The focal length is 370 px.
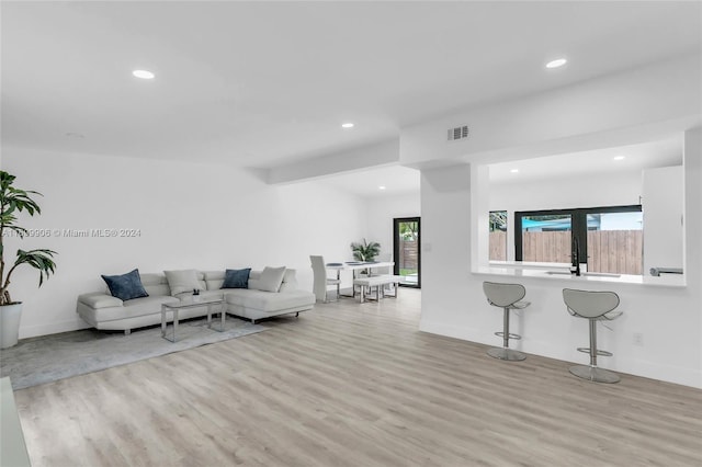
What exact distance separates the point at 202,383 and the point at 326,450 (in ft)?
5.64

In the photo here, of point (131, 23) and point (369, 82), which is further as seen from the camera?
point (369, 82)

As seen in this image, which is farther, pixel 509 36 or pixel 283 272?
pixel 283 272

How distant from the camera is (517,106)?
4.02m

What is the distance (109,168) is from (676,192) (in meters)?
8.71

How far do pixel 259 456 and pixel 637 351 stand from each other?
12.3 ft

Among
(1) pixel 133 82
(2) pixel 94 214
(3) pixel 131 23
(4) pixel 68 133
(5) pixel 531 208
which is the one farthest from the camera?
(5) pixel 531 208

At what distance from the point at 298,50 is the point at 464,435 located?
123 inches

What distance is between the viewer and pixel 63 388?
3508mm

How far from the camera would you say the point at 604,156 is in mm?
5918

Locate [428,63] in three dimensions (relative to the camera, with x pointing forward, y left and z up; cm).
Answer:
(319, -66, 146)

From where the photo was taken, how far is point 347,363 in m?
4.14

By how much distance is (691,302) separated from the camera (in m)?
3.50

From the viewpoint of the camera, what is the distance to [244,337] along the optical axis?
17.3 ft

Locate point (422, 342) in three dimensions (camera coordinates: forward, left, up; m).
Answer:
(4.88, -0.94, -1.43)

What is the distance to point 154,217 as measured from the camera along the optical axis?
6.74 m

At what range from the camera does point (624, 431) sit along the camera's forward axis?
8.70 ft

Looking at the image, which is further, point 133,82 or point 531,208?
point 531,208

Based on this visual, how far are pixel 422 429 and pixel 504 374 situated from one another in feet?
4.84

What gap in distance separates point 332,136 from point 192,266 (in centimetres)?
390

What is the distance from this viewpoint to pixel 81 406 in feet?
10.3

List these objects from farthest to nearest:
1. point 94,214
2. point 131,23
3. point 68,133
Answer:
point 94,214
point 68,133
point 131,23

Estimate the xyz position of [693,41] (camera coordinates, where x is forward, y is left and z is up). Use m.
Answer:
(2.88, -2.65, 1.49)
